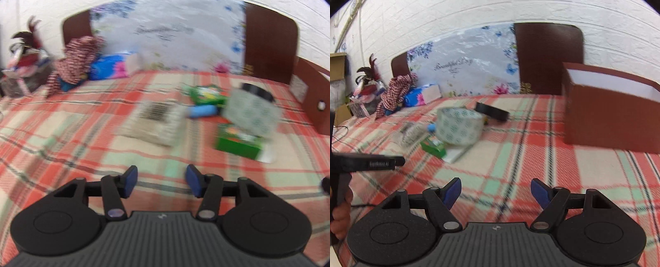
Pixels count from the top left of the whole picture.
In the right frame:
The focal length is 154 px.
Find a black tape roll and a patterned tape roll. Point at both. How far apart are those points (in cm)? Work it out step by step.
Black tape roll: at (492, 111), depth ≈ 29.1 cm
Patterned tape roll: at (460, 127), depth ≈ 23.4 cm
Gap across the image ≈ 6.1 cm
Depth gap = 29.1 - 23.4 = 5.7 cm
Straight-line distance = sqrt(gap across the image^2 + depth gap^2) = sqrt(6.1^2 + 5.7^2) = 8.3 cm
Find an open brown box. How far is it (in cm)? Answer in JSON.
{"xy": [613, 119], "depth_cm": 17.7}
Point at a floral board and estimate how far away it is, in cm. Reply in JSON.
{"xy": [464, 68], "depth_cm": 48.1}
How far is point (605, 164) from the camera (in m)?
0.186
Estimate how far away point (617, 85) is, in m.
0.272
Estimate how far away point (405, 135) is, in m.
0.282
